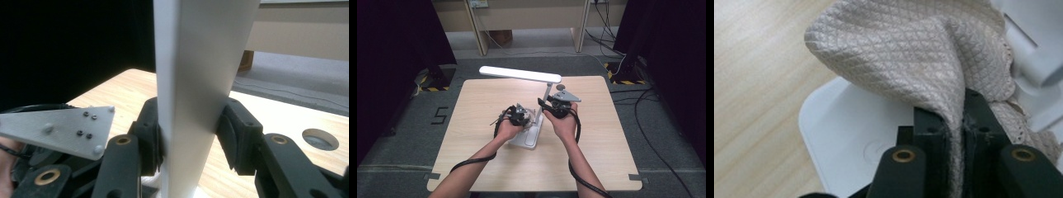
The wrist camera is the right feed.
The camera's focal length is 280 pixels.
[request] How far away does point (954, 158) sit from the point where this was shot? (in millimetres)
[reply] 83 mm.
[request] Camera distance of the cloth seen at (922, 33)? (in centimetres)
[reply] 9.0 cm.
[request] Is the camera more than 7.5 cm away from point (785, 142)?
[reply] Yes.
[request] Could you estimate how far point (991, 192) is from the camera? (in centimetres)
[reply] 7.4 cm.
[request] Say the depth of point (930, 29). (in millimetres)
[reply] 90 mm.
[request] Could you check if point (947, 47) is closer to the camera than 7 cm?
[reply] No.
